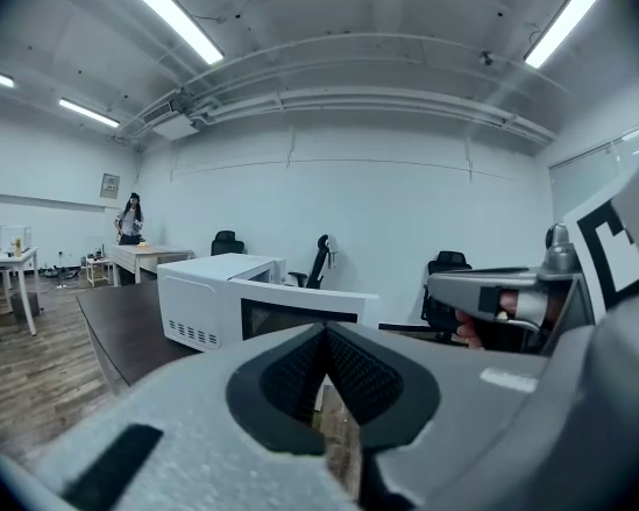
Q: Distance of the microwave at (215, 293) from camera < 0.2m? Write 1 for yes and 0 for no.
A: 0
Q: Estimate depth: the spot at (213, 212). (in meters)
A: Roughly 2.494m.
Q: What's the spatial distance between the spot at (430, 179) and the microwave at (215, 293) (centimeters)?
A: ~242.4cm
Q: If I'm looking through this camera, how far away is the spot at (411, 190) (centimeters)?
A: That's 192.3cm.
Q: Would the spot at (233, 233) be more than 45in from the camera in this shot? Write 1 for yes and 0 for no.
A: 1
